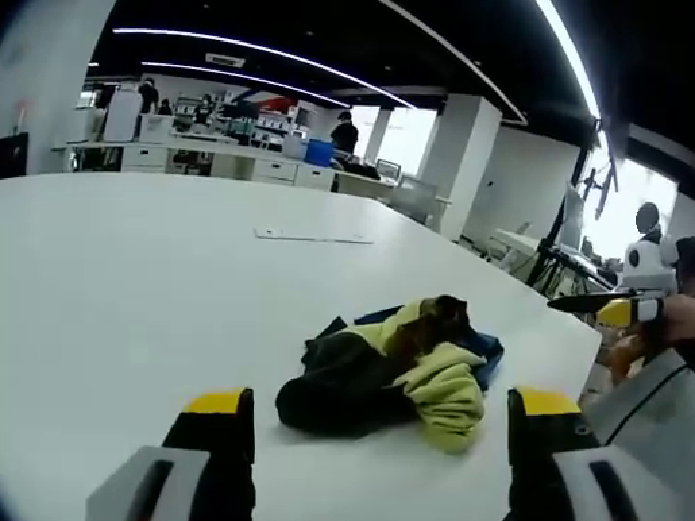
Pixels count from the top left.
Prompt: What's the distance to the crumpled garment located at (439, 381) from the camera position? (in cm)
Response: 21.7

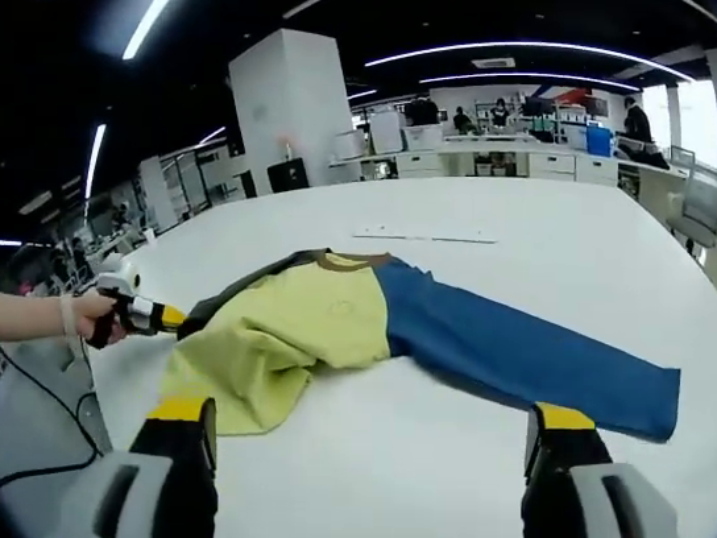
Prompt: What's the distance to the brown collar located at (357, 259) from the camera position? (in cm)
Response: 46.3

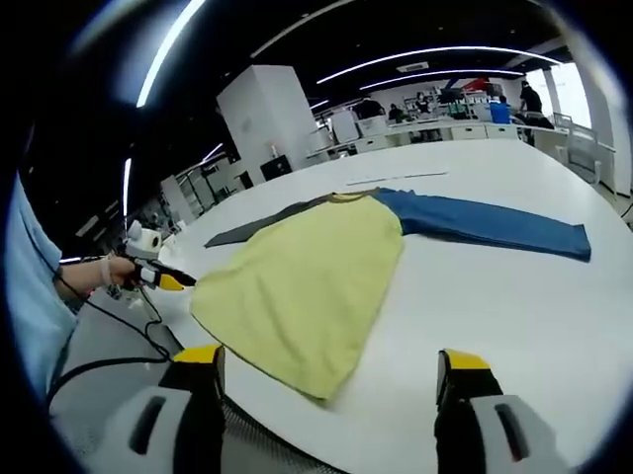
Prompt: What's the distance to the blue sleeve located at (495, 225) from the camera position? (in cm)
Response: 21.8

